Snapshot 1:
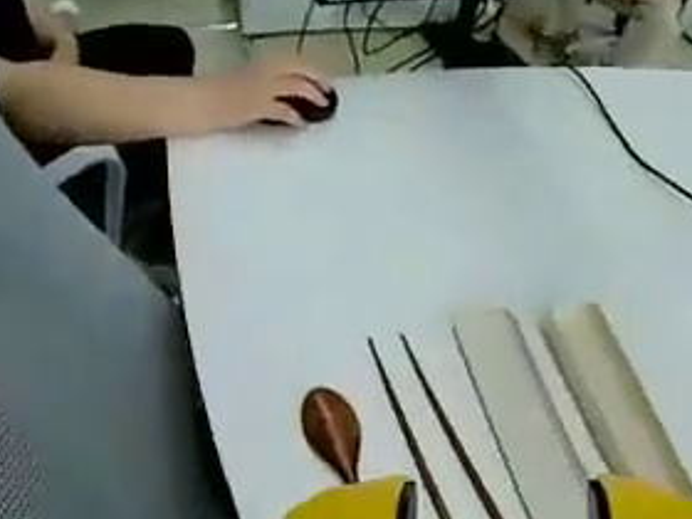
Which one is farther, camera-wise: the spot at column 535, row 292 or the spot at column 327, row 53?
spot at column 327, row 53
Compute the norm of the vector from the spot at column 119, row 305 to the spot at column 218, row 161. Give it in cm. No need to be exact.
20
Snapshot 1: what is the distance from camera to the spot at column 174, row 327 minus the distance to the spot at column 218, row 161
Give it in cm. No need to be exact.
-10
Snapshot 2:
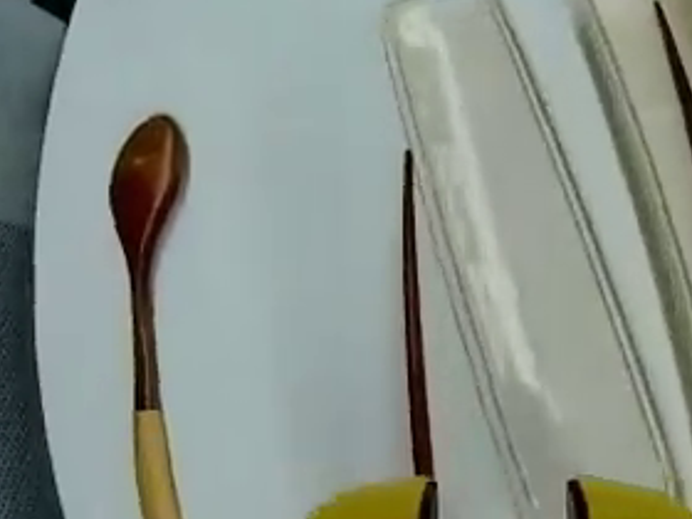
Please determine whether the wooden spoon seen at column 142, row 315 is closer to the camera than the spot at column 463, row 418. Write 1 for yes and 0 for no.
0
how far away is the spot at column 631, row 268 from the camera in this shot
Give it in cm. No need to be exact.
16
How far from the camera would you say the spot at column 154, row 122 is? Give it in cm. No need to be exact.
23
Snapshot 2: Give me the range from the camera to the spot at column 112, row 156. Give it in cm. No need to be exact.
24
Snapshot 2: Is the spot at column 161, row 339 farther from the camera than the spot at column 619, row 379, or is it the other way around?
spot at column 161, row 339
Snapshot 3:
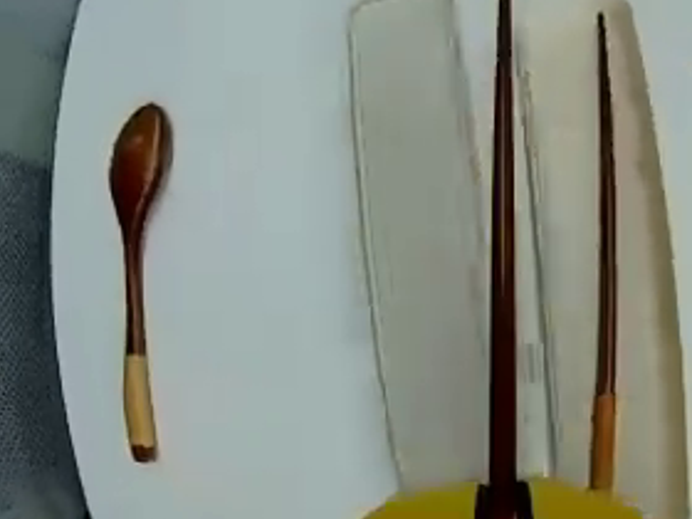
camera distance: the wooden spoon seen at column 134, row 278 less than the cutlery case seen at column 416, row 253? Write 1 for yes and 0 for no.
0
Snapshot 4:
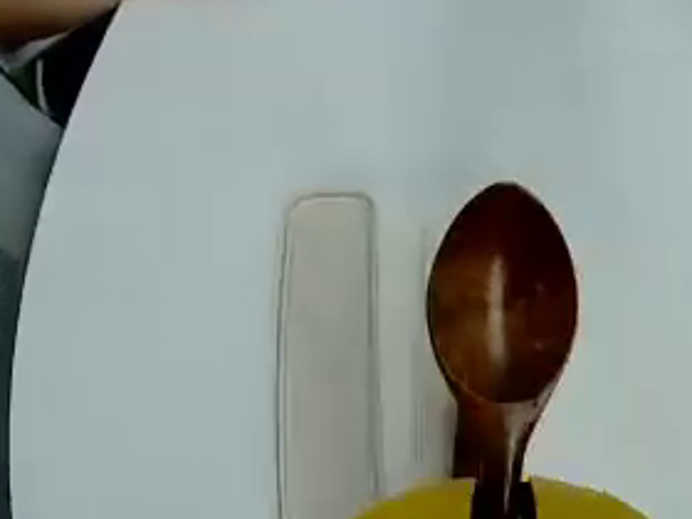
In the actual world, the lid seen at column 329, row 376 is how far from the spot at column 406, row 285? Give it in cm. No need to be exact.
7
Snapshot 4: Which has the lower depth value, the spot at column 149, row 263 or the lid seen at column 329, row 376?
lid seen at column 329, row 376
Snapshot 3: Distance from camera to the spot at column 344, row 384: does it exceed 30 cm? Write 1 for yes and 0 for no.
0
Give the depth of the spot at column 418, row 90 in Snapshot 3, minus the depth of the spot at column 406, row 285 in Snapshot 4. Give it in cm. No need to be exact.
-6
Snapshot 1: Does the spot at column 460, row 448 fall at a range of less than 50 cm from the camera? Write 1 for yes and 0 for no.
1
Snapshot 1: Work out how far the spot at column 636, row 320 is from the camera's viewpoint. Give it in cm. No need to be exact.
44
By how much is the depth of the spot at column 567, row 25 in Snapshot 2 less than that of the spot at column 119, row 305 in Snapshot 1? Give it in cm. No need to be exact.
19
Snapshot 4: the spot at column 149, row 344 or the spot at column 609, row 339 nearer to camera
spot at column 609, row 339
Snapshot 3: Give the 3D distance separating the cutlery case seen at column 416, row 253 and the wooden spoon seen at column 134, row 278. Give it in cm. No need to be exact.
15
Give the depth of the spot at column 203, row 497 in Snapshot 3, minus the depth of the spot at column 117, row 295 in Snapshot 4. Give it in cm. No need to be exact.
-7
